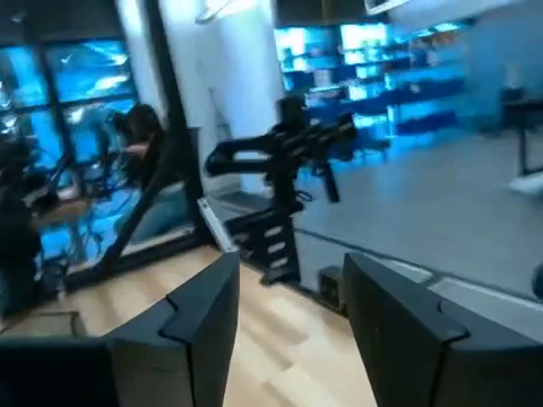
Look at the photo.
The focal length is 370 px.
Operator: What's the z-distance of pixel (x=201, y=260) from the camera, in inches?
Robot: 29.4 in
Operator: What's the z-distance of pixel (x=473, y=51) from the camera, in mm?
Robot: 3506 mm
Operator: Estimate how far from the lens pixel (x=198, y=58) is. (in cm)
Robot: 379.4 cm
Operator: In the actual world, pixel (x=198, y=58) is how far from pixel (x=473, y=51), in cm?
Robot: 268.6 cm
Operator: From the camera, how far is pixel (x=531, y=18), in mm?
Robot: 3078 mm
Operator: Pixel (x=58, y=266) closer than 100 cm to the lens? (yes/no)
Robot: Yes
